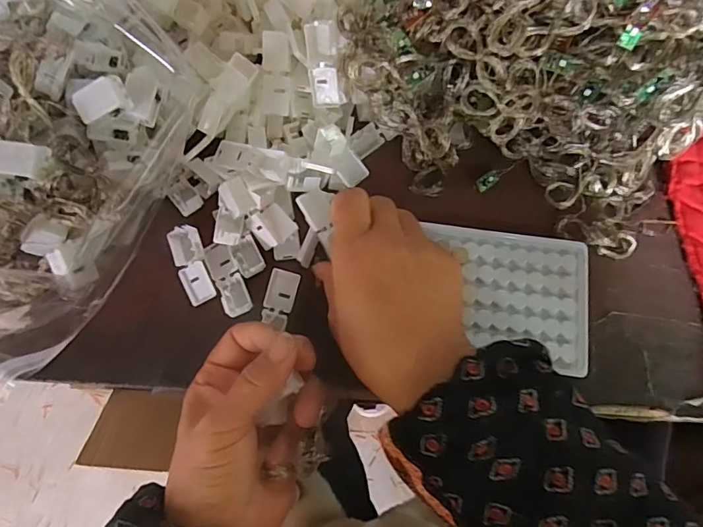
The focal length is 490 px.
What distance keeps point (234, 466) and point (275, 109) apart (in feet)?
0.781

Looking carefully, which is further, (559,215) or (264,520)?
(559,215)

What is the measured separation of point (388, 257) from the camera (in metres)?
0.260

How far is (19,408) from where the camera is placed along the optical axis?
3.221 feet

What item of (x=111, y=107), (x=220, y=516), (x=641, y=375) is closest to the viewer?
(x=220, y=516)

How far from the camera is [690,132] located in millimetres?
308

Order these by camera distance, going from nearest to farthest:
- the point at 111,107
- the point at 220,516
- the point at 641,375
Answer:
the point at 220,516
the point at 111,107
the point at 641,375

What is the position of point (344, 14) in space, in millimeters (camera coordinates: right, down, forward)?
(-4, -161, 315)

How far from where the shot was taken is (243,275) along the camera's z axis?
1.114ft

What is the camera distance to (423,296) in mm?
255

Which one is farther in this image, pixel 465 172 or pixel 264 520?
pixel 465 172

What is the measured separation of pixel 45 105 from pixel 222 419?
0.205 m

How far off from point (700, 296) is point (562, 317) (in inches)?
4.09

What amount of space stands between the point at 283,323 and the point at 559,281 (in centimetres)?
19.4

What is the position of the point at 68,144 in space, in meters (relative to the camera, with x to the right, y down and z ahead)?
(-0.170, -0.072, 0.292)

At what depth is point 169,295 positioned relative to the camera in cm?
33.7

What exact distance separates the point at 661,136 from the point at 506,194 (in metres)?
0.103

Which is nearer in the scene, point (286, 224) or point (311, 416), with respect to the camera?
point (311, 416)

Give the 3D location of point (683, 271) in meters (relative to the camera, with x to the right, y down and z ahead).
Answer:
(0.240, 0.006, 0.351)

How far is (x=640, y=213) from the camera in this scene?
366mm

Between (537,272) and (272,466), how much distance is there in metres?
0.217

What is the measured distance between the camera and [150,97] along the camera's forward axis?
0.923 feet

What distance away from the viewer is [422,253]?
0.267m
